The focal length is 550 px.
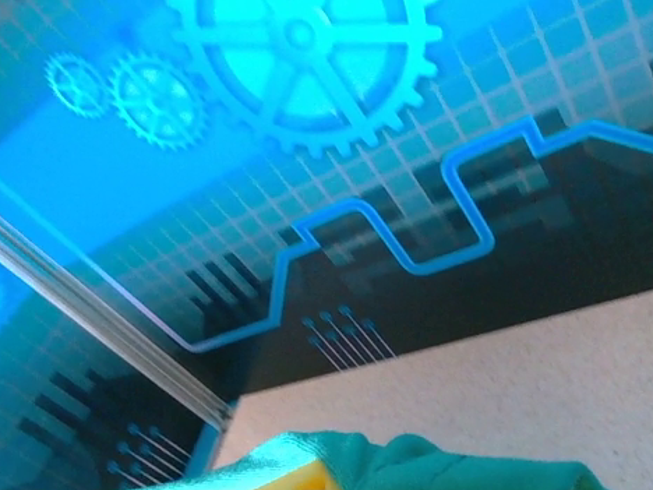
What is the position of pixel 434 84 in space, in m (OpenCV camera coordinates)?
(0.114, -0.167, 0.579)

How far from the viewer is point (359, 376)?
2.923ft

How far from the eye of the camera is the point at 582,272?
2.234ft

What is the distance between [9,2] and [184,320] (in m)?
0.52

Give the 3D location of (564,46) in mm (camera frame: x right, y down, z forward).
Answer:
(228, -189, 524)

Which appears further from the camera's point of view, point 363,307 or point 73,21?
point 363,307

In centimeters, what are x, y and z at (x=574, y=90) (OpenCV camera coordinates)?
(24.9, -15.5, 54.6)

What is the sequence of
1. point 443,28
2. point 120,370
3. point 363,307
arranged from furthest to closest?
point 120,370, point 363,307, point 443,28

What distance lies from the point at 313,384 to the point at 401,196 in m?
0.42

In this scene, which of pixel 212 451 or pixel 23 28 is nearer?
pixel 23 28

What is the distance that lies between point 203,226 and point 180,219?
34mm

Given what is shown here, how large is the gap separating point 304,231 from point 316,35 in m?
0.26

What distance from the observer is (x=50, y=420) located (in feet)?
2.81

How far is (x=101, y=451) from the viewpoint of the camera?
902 mm

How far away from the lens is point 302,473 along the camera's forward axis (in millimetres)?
80

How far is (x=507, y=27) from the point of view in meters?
0.53

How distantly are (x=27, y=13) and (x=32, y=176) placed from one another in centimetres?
24.9

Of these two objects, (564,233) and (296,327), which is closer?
(564,233)

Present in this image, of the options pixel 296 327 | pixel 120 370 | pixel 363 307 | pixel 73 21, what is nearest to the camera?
pixel 73 21

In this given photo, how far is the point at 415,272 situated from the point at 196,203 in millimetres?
318

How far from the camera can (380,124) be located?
0.62 m

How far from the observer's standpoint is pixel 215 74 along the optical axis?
2.080 ft

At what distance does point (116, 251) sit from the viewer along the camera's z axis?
0.87 meters
